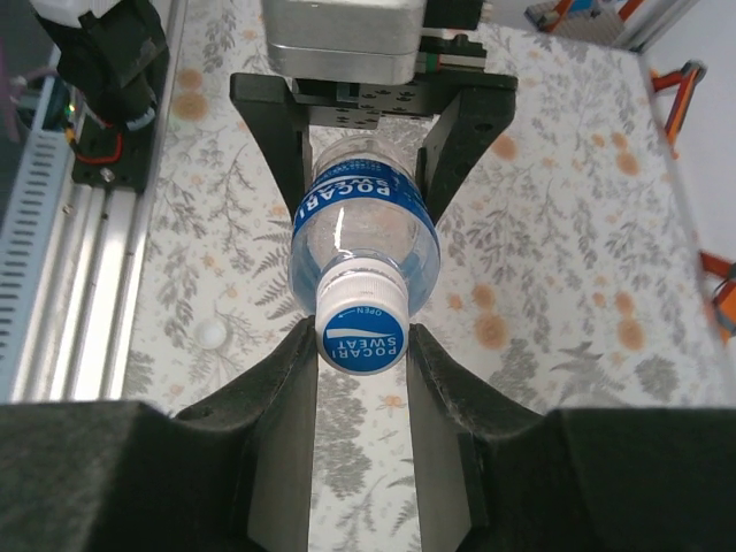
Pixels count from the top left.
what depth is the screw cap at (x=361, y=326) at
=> Somewhere near 13.2 centimeters.
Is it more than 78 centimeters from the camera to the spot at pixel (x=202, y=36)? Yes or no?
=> no
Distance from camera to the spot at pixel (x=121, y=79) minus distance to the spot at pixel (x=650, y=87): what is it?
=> That's about -34.3 centimeters.
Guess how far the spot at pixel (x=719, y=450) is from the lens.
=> The spot at pixel (x=719, y=450) sits about 3.3 centimeters away.
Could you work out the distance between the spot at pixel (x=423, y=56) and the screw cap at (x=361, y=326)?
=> Just about 10.6 centimeters.
